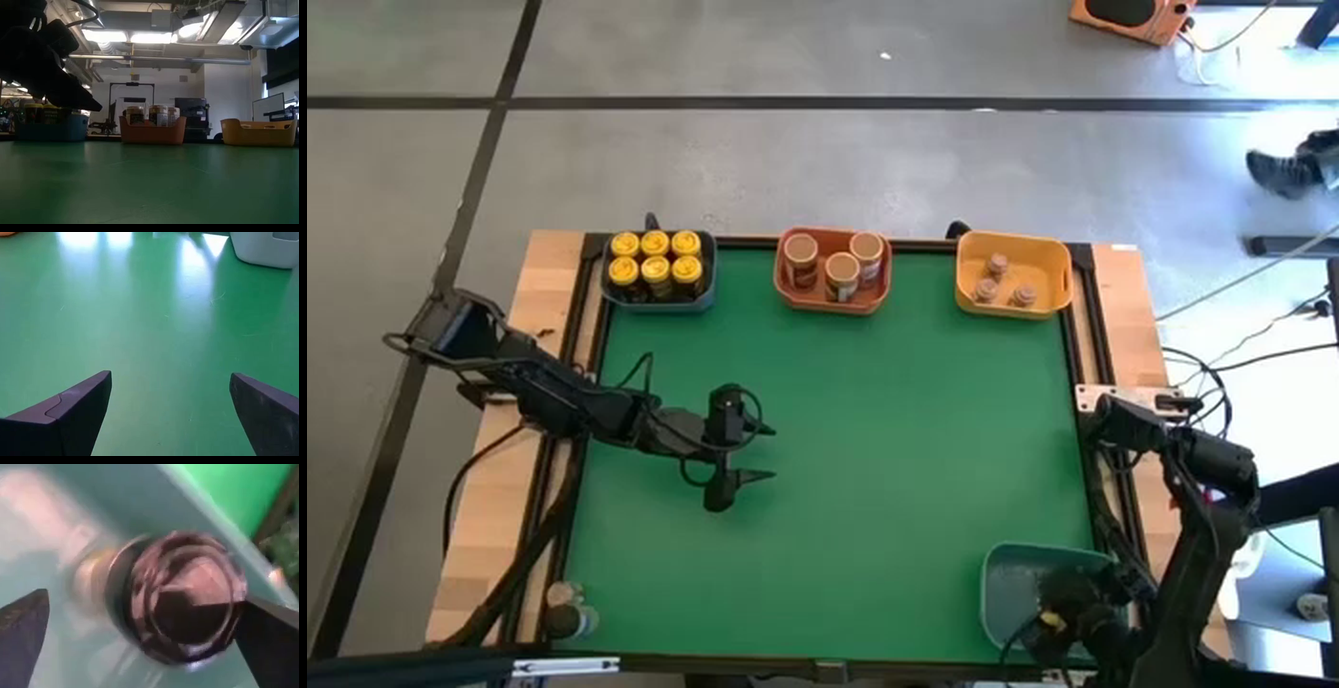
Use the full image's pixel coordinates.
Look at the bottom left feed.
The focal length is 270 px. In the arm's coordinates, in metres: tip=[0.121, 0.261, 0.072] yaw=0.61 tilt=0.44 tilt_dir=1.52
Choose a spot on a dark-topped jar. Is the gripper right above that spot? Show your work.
Dark-topped jar: at (180, 595)
Spot straight below the gripper: (143, 600)
Error right in the image: about 0.003 m
Error up in the image: about 0.005 m
Image right, in the arm's axes = (cos(yaw), sin(yaw)) = (cos(0.61), sin(0.61)) = (0.820, 0.573)
Image up, in the arm's axes = (-sin(yaw), cos(yaw)) = (-0.573, 0.820)
Move = error right * image right + error up * image up = 0.003 * (0.820, 0.573) + 0.005 * (-0.573, 0.820) = (0.000, 0.006) m
New position = tip + move = (0.121, 0.261) + (0.000, 0.006) = (0.121, 0.267) m
Distance to move = sqrt(0.000^2 + 0.006^2) = 0.006 m
Lined up (within 0.02 m)? 0.006 < 0.02, so yes
